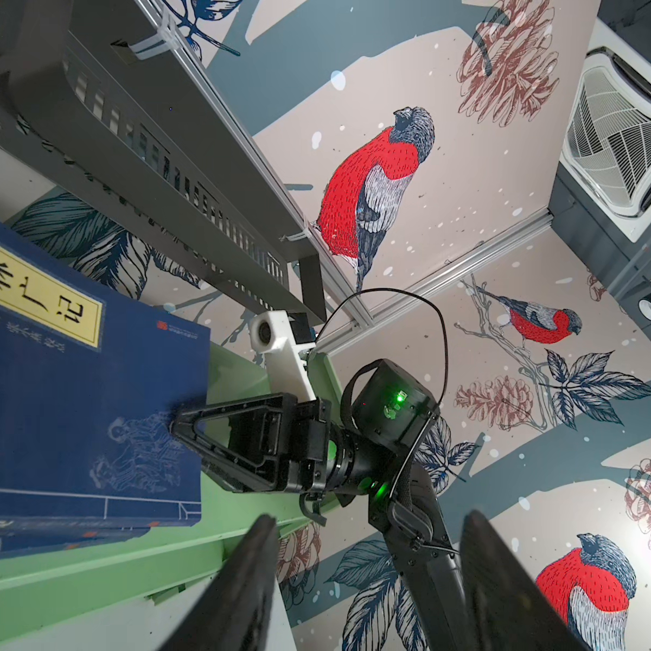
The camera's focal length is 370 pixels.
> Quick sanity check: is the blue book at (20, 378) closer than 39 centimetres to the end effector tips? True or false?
true
